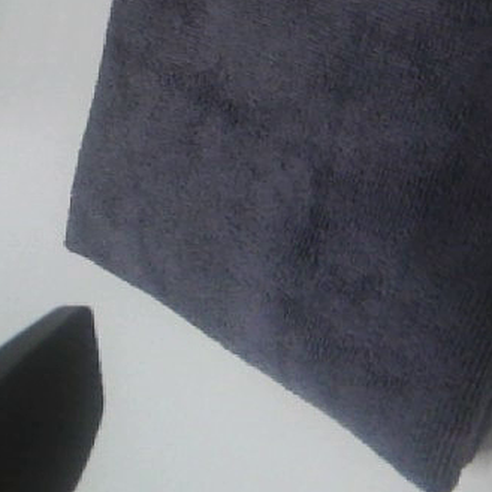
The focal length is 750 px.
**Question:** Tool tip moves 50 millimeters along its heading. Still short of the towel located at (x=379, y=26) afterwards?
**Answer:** Yep

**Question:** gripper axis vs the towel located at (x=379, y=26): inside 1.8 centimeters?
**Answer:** Nope

